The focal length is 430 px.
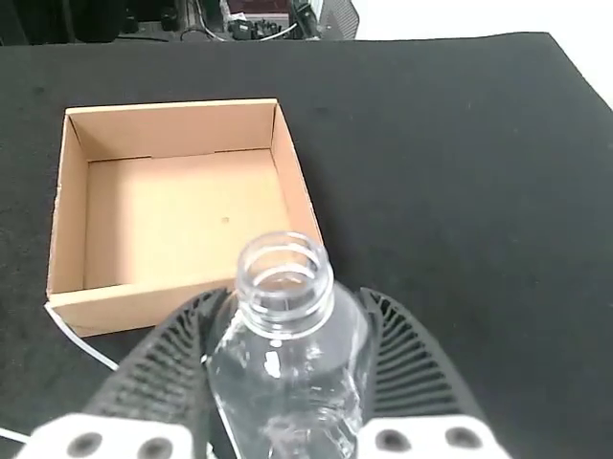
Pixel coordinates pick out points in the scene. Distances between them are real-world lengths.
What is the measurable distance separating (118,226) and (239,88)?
0.167m

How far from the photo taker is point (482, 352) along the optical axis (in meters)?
0.284

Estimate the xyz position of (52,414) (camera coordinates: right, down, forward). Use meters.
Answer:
(-0.140, 0.107, 0.244)

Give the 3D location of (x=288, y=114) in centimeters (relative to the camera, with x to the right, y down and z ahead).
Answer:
(-1.1, -9.6, 38.0)

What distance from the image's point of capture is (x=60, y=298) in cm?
22.0

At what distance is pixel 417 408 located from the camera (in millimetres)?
84

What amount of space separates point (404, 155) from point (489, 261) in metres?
0.110

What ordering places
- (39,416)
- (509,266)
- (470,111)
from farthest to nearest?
(470,111)
(509,266)
(39,416)

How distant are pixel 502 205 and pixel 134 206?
0.282 meters

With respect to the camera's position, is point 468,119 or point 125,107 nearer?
point 125,107

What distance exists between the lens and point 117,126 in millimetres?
311

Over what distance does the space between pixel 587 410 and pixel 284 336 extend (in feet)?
0.859

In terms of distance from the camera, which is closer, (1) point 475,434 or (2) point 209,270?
(1) point 475,434

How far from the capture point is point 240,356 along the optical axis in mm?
105

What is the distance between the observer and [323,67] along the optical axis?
41.5cm

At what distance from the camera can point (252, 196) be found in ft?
1.071

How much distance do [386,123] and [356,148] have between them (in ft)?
0.136

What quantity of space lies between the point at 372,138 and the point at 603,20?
312mm

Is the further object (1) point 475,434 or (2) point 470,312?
(2) point 470,312

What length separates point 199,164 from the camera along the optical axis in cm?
33.9

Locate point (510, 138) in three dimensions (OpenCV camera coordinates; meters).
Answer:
(0.185, -0.076, 0.386)

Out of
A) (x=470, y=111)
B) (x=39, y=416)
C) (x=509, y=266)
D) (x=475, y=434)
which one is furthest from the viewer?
(x=470, y=111)

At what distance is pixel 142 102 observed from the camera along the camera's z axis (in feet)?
1.217
